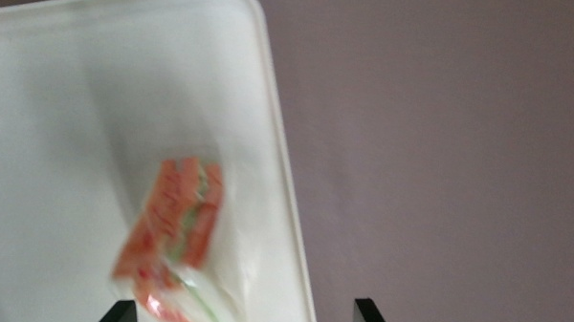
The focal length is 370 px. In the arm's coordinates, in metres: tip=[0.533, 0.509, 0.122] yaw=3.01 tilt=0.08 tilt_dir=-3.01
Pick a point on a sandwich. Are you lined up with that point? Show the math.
Sandwich: pixel (185, 250)
Going straight down, the gripper lands at: (248, 229)
Offset right in the picture ≈ -0.033 m
Offset up in the picture ≈ 0.011 m (measured in the arm's xy plane; from this camera angle, the point appears below the landing spot)
Picture right, in the arm's axes = (cos(yaw), sin(yaw)) = (cos(3.01), sin(3.01)) = (-0.991, 0.131)
Picture up, in the arm's axes = (-sin(yaw), cos(yaw)) = (-0.131, -0.991)
Move = offset right × picture right + offset up × picture up = -0.033 × (-0.991, 0.131) + 0.011 × (-0.131, -0.991) = (0.031, -0.015) m
Goal = tip + move = (0.533, 0.509) + (0.031, -0.015) = (0.564, 0.494) m
Distance to move = √(0.031² + (-0.015)²) = 0.034 m
Lined up (within 0.02 m)? 0.034 ≥ 0.02, so no
